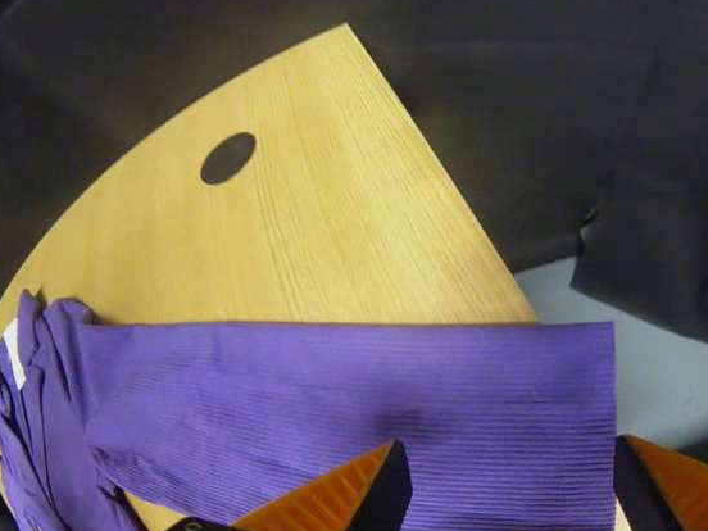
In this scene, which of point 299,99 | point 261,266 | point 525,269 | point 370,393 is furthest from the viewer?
point 525,269

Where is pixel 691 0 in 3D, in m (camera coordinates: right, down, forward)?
(0.319, -0.349, 0.240)

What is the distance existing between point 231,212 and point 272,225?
4.5 cm

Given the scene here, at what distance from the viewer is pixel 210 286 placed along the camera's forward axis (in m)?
0.259

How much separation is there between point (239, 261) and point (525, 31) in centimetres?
38.6

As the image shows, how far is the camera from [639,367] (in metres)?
0.738

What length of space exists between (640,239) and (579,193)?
174 mm

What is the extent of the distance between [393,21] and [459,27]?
71 mm

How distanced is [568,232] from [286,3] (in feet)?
2.465

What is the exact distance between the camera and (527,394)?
0.501 ft

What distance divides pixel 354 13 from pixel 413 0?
61mm

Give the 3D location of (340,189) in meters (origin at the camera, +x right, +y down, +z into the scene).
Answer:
(-0.010, -0.053, 0.251)

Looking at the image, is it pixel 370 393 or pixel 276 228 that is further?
pixel 276 228

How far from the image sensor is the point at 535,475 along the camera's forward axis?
0.136 m

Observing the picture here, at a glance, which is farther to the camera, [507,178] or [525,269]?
[525,269]

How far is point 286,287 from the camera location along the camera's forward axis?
0.233m

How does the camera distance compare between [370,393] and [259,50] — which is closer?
[370,393]

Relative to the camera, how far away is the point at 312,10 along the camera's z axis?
34.4 centimetres

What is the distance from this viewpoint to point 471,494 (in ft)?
0.468

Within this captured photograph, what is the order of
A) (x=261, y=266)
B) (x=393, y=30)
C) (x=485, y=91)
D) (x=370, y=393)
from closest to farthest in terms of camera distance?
1. (x=370, y=393)
2. (x=261, y=266)
3. (x=393, y=30)
4. (x=485, y=91)

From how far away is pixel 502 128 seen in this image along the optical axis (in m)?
0.510

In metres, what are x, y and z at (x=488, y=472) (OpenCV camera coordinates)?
(0.049, 0.098, 0.144)

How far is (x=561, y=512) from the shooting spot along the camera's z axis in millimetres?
123
